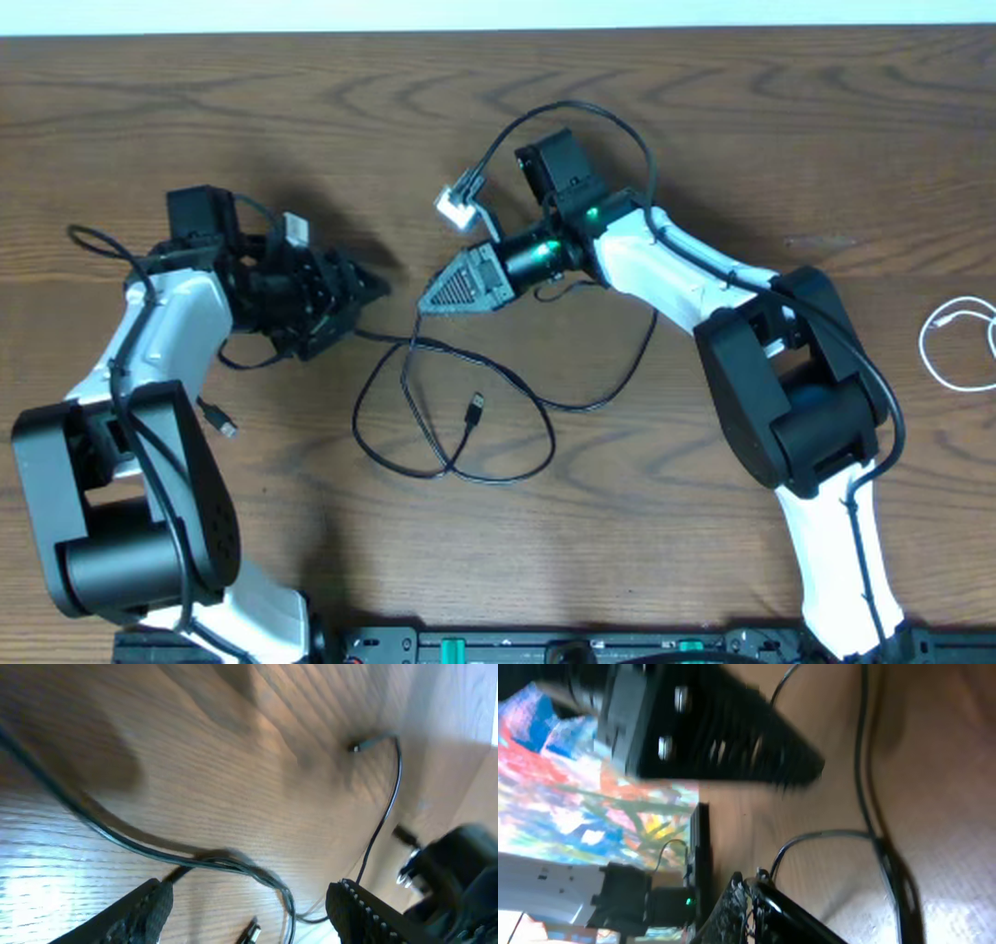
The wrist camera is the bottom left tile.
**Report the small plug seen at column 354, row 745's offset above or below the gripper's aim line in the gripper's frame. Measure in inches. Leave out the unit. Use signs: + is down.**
-0.7

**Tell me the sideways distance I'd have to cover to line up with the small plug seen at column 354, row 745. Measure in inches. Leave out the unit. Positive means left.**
-3.8

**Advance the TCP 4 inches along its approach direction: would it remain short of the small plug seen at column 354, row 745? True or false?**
true

